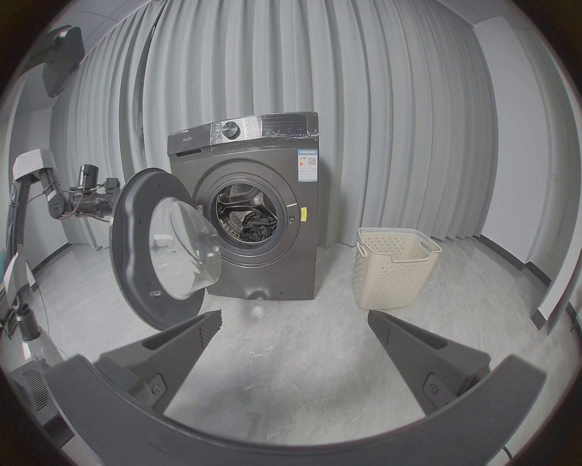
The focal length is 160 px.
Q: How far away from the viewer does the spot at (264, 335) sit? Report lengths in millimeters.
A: 613 millimeters
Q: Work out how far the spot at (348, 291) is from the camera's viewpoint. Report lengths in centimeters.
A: 83.7 centimeters
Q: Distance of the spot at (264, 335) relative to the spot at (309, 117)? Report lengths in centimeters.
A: 86.5 centimeters
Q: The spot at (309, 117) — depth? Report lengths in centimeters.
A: 44.5 centimeters
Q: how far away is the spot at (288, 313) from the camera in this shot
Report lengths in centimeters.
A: 72.3 centimeters
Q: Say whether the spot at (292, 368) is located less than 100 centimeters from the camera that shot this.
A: Yes
